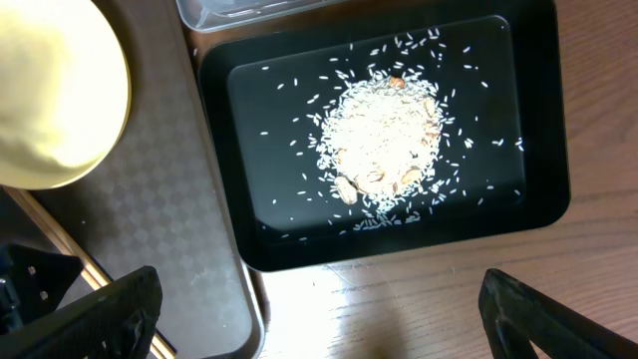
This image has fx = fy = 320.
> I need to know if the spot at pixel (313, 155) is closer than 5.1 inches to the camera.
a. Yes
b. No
b.
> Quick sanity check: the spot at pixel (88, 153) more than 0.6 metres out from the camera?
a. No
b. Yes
a.
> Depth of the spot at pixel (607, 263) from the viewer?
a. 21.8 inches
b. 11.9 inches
b.
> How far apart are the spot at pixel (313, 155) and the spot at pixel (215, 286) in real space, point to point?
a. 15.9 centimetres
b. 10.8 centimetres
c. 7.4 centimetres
a.
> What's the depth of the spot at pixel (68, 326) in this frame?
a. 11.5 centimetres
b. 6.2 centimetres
b.
